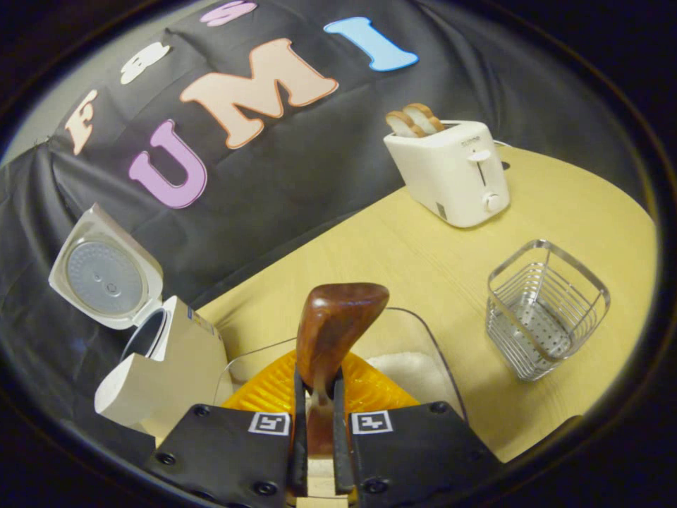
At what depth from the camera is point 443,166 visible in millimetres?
266

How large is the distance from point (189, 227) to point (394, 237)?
2.086 feet

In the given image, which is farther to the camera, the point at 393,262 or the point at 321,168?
the point at 321,168

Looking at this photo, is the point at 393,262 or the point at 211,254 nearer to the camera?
the point at 393,262

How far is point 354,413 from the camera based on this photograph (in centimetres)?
6.4

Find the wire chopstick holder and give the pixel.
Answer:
(541, 310)

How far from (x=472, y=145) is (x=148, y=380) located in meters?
0.48

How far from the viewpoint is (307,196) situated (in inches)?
25.20

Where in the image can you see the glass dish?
[431,353]

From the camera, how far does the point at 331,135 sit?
1.787 feet

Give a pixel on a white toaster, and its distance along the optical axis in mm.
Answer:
(450, 173), 266 mm

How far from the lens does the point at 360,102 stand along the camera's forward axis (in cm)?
49.0

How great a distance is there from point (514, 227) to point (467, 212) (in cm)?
8.9

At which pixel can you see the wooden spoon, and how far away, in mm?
[336, 320], 77 mm

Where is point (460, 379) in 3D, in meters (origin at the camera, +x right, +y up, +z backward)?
(0.128, -0.142, -0.173)

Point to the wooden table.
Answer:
[545, 205]

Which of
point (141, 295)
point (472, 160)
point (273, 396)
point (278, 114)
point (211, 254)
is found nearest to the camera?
point (273, 396)

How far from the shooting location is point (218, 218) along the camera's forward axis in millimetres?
636

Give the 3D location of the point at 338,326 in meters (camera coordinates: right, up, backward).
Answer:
(0.000, -0.029, -0.078)

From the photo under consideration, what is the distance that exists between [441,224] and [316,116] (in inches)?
17.65

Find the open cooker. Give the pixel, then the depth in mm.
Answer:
(164,359), 172 mm

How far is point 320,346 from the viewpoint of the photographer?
82mm

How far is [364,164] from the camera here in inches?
23.64
